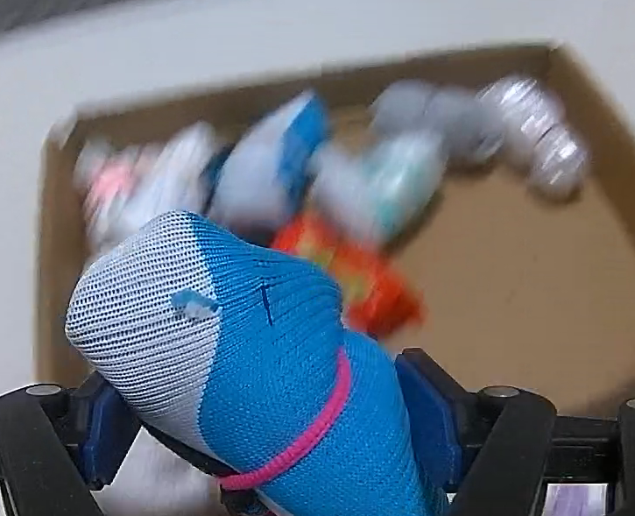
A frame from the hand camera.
**How much further from the camera does the surface at <66, 38> appear to be than the surface at <118, 184>?
a: 0.081 m
b: 0.177 m
c: 0.055 m
d: 0.120 m**
d

**Give the range difference of the surface at <124, 511> relative to the surface at <208, 302>.
a: 0.133 m
b: 0.028 m
c: 0.292 m
d: 0.061 m**
a

**Tell me how much more distant the surface at <477, 157> is than the blue rolled sock at <243, 353>.
a: 0.112 m
b: 0.218 m
c: 0.423 m
d: 0.821 m**
b

**How far from the blue rolled sock at <243, 353> is the surface at <66, 38>?
a: 0.873 m
b: 0.394 m
c: 0.265 m
d: 0.586 m**
b

**depth of the surface at <255, 391>
a: 0.226 m
b: 0.109 m**
b

